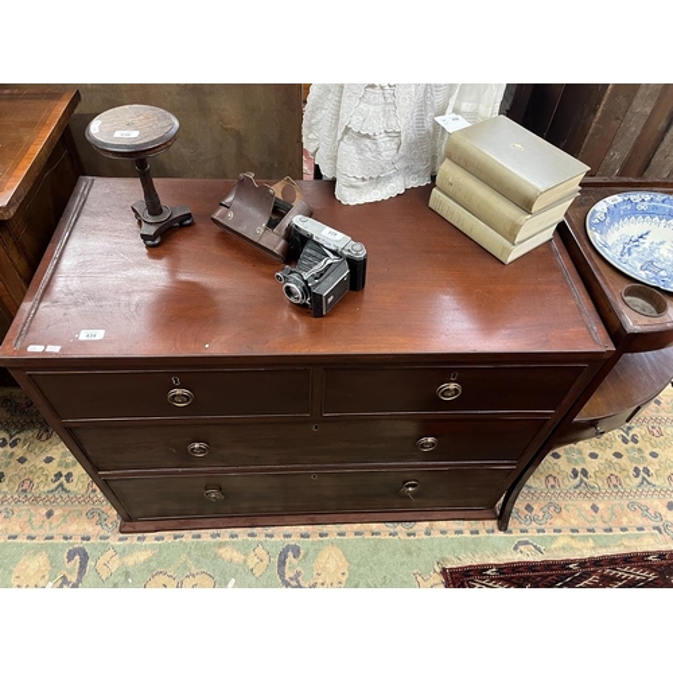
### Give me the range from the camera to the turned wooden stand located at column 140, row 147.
I'd estimate 1.13 metres.

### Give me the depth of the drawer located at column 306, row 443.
It's roughly 1.35 metres from the lens.

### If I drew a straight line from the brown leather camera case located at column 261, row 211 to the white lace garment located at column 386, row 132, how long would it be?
It comes to 0.26 metres.

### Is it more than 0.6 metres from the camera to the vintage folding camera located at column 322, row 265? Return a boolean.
True

